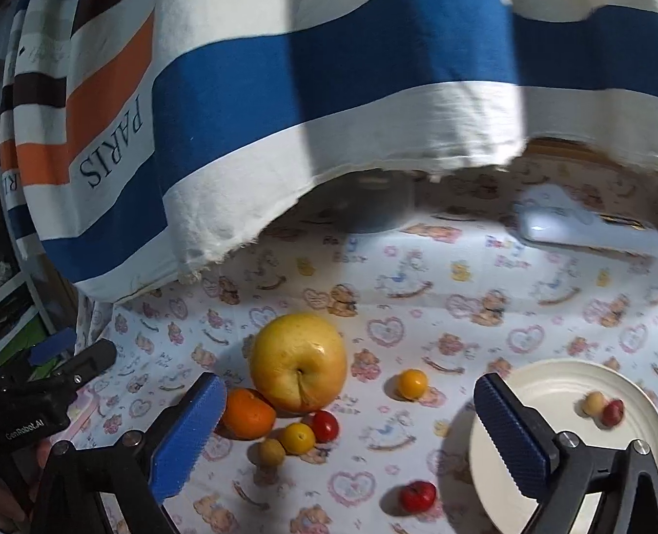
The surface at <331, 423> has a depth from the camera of 22.4 centimetres.
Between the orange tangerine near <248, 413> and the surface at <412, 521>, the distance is 15.6 centimetres.
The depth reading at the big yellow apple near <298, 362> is 23.3 centimetres.
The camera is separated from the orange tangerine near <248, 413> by 22.4 centimetres.
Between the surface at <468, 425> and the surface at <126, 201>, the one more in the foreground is the surface at <468, 425>.
